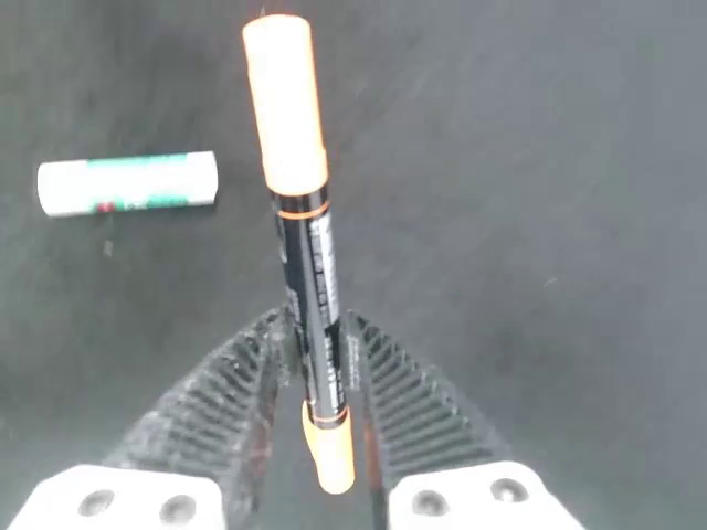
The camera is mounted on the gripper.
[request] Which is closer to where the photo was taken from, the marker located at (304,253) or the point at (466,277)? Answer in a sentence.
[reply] That's the marker located at (304,253).
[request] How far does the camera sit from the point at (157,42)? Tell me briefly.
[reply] 10.5 inches from the camera.
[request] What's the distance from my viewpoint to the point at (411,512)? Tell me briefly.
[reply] Roughly 2.9 inches from the viewpoint.
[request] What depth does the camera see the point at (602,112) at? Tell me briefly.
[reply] 11.8 inches from the camera.
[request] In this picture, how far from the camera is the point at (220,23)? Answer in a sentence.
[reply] The point at (220,23) sits about 10.6 inches away.
